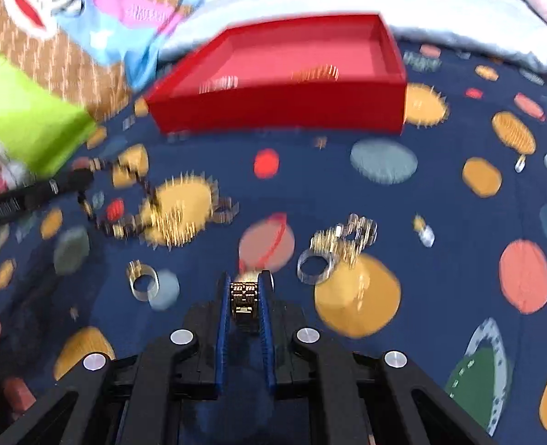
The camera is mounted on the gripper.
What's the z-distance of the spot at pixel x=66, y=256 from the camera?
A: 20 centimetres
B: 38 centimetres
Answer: A
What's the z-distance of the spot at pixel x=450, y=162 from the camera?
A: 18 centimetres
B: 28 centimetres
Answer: A
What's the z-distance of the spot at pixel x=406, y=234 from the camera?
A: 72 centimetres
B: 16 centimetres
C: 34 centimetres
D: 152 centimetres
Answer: B
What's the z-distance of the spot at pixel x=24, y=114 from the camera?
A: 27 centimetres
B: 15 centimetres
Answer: A
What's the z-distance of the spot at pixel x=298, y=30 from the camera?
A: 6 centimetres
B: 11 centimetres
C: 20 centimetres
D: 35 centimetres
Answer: D
